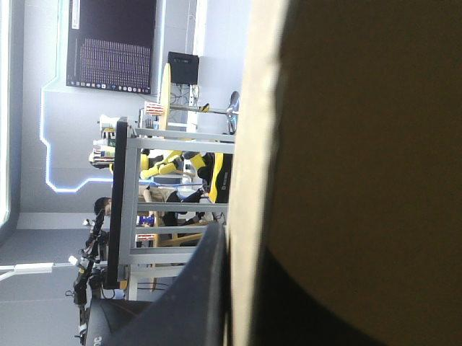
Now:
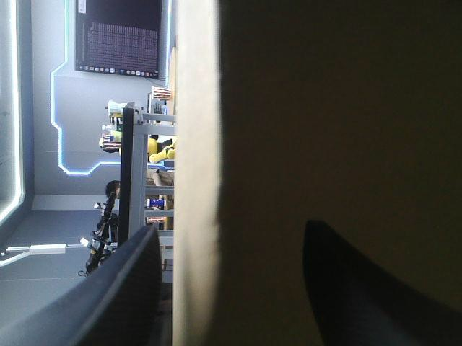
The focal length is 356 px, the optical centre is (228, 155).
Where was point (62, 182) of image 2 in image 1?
[49, 200]
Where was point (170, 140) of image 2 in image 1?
[161, 156]
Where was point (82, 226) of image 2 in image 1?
[69, 244]
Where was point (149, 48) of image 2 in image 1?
[141, 65]
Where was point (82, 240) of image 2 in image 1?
[70, 258]
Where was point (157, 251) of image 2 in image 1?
on the gripper
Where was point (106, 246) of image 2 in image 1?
[95, 265]
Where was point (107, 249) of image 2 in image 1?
[96, 267]
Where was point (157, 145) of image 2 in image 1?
[148, 161]
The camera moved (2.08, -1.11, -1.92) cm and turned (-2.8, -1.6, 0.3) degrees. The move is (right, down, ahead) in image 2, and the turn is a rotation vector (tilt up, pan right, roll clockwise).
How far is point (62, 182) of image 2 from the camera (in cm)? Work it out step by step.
Match in image 1: (49, 200)
Lens distortion: small
Corrected for the turn = (49, 200) rotated by (2.8, 1.6, -0.3) degrees = (62, 183)
Disparity in y = 183 - 182 = 1 px, too small to triangulate
Estimated depth: about 573.3 cm
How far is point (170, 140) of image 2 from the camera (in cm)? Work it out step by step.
Match in image 1: (161, 156)
Lens distortion: small
Corrected for the turn = (161, 156) rotated by (2.8, 1.6, -0.3) degrees = (171, 139)
Disparity in x = 171 - 170 = 1 px, too small to triangulate
Estimated depth: about 362.2 cm
